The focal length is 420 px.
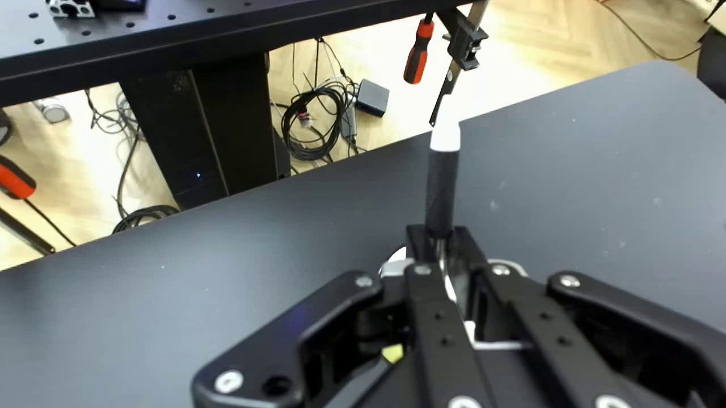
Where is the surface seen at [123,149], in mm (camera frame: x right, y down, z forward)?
(-789, -184, 1359)

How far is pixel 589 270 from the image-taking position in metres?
0.443

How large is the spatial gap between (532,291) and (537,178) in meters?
0.416

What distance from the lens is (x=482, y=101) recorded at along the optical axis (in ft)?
5.496

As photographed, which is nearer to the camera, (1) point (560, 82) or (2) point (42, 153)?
(2) point (42, 153)

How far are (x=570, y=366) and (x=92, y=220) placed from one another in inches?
56.38

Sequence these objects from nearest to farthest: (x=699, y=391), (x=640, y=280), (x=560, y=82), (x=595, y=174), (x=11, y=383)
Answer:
1. (x=699, y=391)
2. (x=11, y=383)
3. (x=640, y=280)
4. (x=595, y=174)
5. (x=560, y=82)

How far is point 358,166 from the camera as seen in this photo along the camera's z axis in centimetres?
47.3

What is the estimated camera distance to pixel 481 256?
0.455ft

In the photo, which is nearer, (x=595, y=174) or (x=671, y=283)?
(x=671, y=283)

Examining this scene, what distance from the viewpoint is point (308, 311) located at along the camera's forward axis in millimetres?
106

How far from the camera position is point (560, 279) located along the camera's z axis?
0.397ft

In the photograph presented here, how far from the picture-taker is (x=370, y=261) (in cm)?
41.7

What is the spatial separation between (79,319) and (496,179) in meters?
0.439

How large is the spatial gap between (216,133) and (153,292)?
216 mm

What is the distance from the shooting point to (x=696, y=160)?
1.785 feet

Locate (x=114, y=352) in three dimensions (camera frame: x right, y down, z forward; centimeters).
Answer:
(-20.9, 12.3, 34.8)

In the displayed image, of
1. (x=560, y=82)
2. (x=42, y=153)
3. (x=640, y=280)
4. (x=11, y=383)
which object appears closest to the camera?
(x=11, y=383)

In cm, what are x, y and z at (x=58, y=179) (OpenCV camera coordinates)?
(-94.6, -8.1, 128.6)

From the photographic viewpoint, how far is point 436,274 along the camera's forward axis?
126 mm

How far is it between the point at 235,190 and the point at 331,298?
546 millimetres

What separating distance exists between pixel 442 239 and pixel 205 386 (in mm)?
108

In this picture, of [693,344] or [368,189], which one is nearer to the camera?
[693,344]
